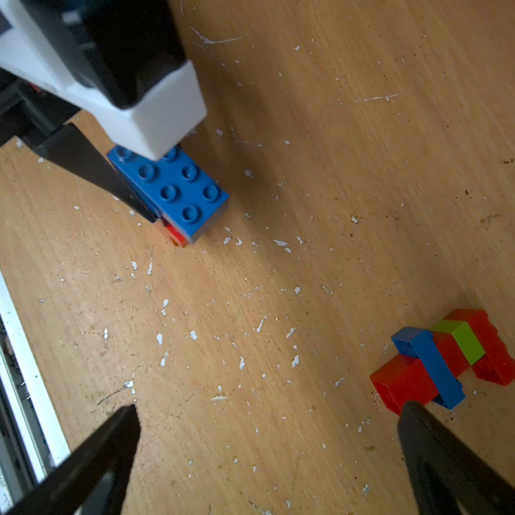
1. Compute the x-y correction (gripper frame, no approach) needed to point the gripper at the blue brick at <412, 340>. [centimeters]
The alignment correction needed for the blue brick at <412, 340> in the gripper frame is 13.0 cm to the right and 8.7 cm down.
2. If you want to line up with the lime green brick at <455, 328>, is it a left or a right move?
In this image, the lime green brick at <455, 328> sits on the gripper's right.
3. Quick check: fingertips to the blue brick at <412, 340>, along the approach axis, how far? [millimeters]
The remaining forward travel before the fingers are even with the blue brick at <412, 340> is 134 mm.
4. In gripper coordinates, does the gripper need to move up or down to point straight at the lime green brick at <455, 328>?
In the end effector's frame, pointing straight at the lime green brick at <455, 328> requires the gripper to move down.
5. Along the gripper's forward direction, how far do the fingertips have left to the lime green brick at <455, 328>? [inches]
Along the gripper's pointing direction, the lime green brick at <455, 328> lies ahead of the fingertips by 5.7 in.
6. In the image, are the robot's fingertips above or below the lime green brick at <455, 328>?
In the image, the robot's fingertips are below the lime green brick at <455, 328>.
